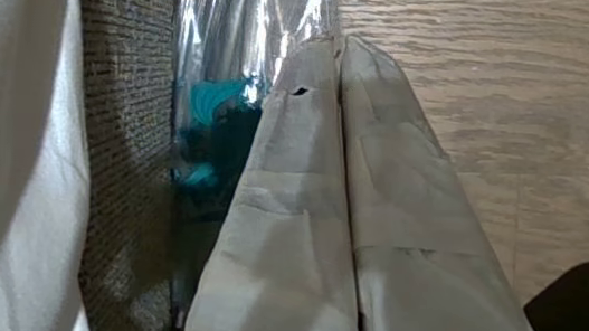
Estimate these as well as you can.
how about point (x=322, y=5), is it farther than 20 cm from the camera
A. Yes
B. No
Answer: A
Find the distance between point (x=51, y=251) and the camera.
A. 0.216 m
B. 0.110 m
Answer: A
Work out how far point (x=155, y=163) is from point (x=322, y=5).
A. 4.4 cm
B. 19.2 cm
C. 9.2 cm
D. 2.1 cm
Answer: B
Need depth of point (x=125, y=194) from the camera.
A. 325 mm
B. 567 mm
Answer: A
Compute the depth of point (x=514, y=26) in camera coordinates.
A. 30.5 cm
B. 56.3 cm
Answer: B
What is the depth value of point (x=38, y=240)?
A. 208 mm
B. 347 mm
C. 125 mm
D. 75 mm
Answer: A
